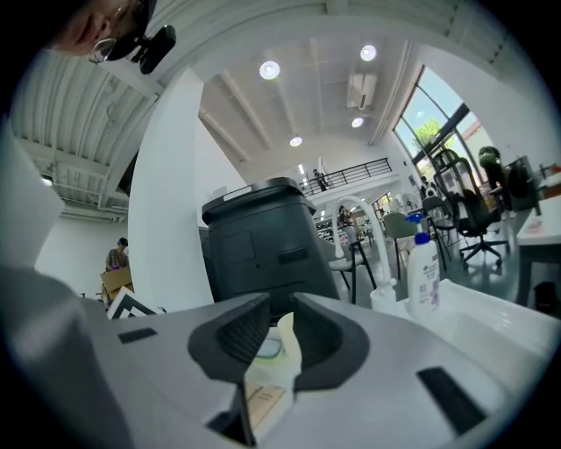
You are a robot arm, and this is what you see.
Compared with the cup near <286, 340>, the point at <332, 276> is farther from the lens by 30 centimeters.
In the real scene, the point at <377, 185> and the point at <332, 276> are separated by 572 centimeters, point to point.
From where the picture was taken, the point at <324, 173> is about 531 centimeters away.
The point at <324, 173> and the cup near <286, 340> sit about 596 centimeters from each other.
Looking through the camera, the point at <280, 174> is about 559 centimeters away.
